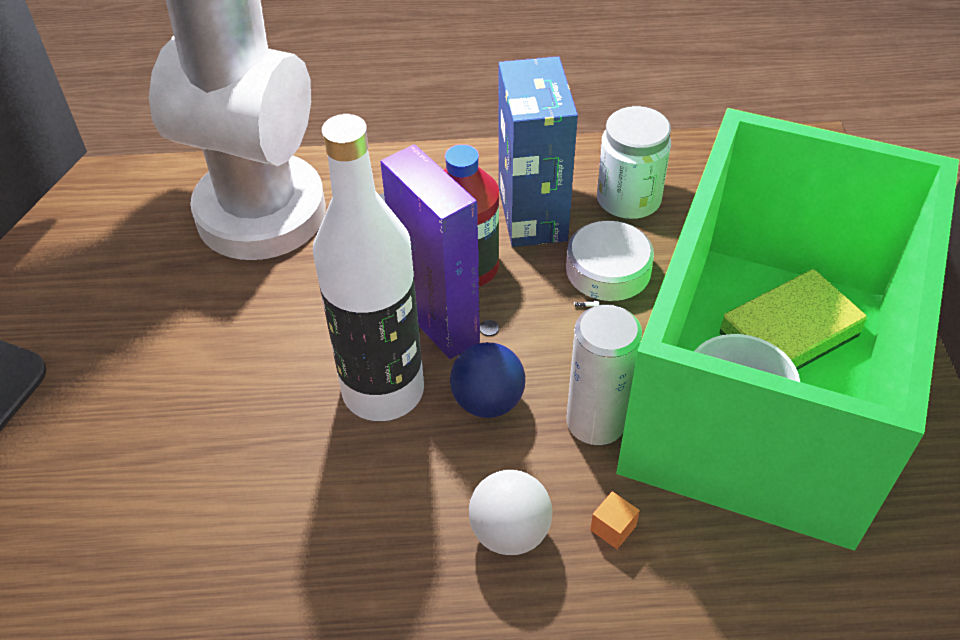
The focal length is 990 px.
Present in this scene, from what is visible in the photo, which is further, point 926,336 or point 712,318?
point 712,318

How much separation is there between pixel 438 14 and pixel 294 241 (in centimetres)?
162.1

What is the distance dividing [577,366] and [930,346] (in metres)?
0.26

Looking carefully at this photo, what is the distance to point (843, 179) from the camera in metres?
0.89

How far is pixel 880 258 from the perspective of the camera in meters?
0.94

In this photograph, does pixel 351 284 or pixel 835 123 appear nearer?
pixel 351 284

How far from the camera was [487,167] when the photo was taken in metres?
1.11

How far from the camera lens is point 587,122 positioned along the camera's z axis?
2.20 metres

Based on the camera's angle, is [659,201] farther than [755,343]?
Yes

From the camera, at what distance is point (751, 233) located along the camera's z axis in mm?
977

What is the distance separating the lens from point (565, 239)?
1.03 metres

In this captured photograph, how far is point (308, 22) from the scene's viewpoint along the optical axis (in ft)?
8.09

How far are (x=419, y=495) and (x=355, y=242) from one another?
0.24 meters

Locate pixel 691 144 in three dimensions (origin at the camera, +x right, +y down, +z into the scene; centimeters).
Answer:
(24.1, -20.0, 112.7)

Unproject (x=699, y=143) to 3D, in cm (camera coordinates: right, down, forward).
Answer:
(25.0, -20.1, 112.7)

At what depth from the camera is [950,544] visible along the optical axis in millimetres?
803

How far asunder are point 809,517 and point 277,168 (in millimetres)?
588
